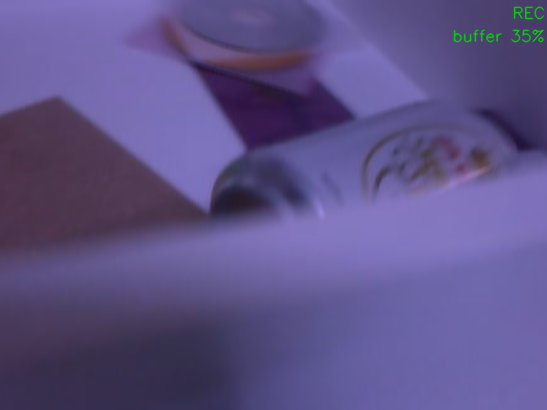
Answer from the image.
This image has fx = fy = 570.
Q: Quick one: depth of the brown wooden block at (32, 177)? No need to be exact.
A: 25 centimeters, roughly.
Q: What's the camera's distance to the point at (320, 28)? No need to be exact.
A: The camera is 46 centimeters from the point at (320, 28).
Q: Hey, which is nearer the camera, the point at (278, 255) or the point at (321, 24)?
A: The point at (278, 255).
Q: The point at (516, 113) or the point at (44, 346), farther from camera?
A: That would be the point at (516, 113).
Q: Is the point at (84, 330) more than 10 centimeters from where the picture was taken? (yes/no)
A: no
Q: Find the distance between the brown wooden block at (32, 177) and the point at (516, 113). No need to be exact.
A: That's roughly 26 centimeters.
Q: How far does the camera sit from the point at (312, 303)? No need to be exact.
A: Around 9 centimeters.
